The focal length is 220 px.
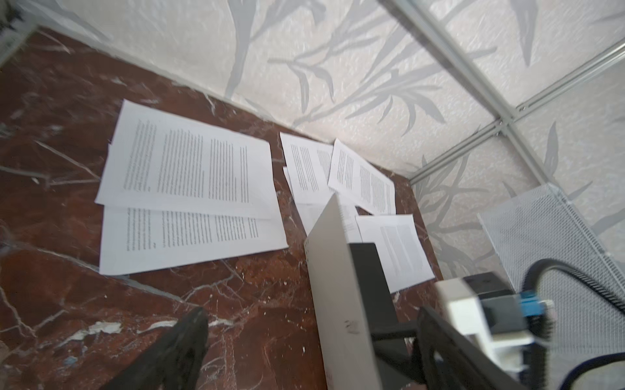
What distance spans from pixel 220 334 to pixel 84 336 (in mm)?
159

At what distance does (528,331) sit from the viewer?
159mm

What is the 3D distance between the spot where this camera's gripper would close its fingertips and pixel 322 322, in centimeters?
35.4

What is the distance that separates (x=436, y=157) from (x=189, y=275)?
93.7 cm

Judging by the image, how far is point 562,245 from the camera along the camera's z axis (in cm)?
57.9

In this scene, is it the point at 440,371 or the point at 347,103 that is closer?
the point at 440,371

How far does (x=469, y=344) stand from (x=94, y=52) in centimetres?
66.9

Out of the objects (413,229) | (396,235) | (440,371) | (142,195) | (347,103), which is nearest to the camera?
(440,371)

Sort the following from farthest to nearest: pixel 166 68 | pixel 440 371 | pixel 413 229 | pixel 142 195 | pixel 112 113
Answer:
1. pixel 413 229
2. pixel 166 68
3. pixel 112 113
4. pixel 142 195
5. pixel 440 371

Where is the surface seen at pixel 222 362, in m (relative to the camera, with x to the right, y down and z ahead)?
(-0.132, 0.235, 0.326)

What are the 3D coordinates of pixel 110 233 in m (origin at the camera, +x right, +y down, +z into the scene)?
(-0.293, 0.054, 0.320)

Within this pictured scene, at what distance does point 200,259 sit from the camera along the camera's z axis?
366mm

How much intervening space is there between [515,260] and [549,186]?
0.213m

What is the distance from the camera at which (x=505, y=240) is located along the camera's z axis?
26.49 inches

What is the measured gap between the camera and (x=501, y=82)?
2.078 feet

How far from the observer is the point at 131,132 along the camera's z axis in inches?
15.71

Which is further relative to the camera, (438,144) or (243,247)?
(438,144)

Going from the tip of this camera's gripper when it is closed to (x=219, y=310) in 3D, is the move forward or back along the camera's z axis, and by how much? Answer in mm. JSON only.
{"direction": "forward", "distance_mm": 260}

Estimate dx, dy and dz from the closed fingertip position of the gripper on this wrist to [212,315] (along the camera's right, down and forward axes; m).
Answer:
(-0.155, 0.129, 0.253)

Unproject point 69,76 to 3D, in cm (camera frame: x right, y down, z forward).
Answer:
(-42.5, -19.4, 38.6)

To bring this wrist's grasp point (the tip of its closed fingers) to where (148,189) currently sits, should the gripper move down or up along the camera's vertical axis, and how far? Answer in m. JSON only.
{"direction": "up", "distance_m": 0.058}

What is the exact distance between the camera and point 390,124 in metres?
0.736

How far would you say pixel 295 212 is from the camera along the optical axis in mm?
531

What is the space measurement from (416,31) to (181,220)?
62.7 centimetres

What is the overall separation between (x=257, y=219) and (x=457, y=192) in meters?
0.768

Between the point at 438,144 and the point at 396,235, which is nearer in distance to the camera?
the point at 396,235

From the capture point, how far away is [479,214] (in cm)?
66.4
